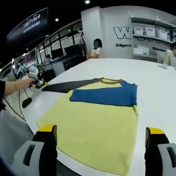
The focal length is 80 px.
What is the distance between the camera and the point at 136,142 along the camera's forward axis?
13.6 centimetres

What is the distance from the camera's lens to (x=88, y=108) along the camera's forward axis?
0.956 ft

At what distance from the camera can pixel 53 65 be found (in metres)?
2.29

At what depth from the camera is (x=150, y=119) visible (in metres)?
0.18

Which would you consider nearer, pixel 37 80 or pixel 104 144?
pixel 104 144

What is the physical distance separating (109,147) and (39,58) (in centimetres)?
694.4

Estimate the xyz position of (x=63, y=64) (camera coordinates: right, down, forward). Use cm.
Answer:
(-73.2, -68.2, 214.1)

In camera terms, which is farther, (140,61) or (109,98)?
(140,61)

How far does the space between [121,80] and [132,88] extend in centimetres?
10.4

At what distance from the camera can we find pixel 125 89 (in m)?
0.33

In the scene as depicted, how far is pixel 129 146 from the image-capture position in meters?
0.13

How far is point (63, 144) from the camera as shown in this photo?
0.18 m

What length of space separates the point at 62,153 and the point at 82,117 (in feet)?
0.47

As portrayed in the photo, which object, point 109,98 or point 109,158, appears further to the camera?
point 109,98

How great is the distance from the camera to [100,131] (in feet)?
0.65

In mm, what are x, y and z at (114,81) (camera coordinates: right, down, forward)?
(149, -40, 425)

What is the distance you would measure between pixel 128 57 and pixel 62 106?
263.7 centimetres
